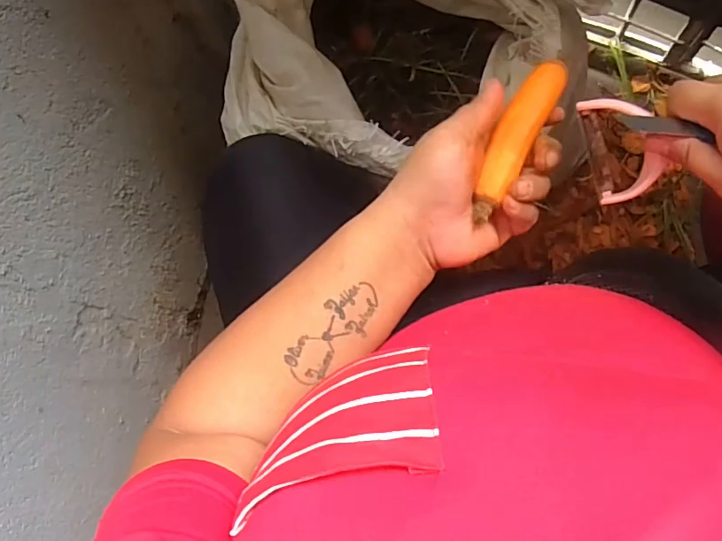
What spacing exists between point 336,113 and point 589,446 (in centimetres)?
47.9

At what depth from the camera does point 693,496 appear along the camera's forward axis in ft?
0.578

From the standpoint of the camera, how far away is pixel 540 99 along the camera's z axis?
33.9cm

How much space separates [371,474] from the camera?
20.9 centimetres

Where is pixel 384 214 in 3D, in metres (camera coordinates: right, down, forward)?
(0.014, -0.035, 0.338)

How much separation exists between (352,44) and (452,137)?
0.530m

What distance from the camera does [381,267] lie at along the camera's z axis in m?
0.341

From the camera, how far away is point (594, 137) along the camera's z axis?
306mm

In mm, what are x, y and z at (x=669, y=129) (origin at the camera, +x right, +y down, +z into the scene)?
(168, -88, 267)

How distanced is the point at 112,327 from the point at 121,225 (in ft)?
0.466

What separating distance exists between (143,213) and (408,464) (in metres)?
0.683

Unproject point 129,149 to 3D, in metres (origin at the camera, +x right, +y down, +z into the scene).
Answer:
(-0.331, -0.178, 0.709)

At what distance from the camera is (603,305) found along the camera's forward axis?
32.7 centimetres

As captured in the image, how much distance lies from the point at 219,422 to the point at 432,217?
0.619 feet

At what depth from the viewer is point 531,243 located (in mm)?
834

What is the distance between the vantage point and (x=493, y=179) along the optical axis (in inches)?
13.14

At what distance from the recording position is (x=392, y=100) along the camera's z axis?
754mm
